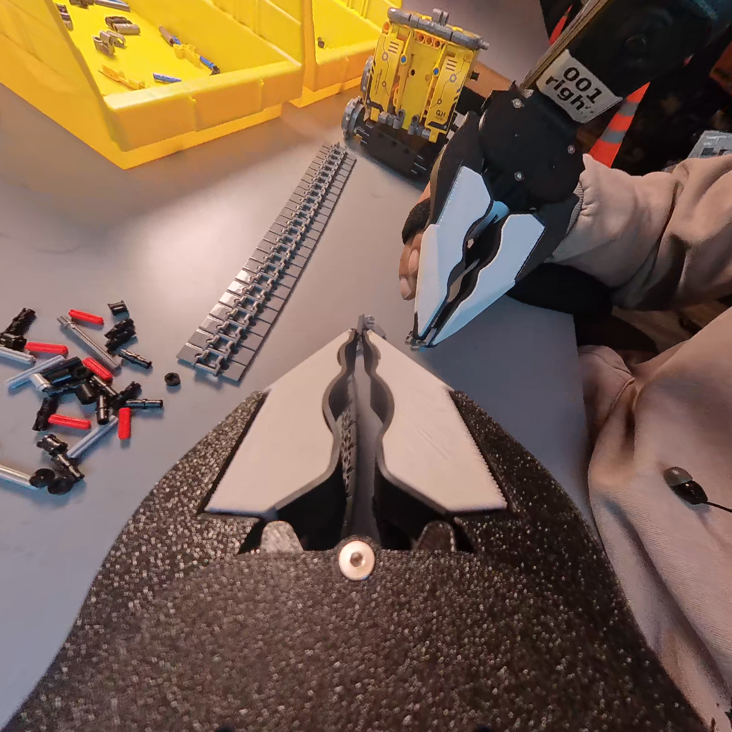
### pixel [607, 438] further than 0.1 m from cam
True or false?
true

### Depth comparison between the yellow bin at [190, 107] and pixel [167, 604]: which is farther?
the yellow bin at [190, 107]

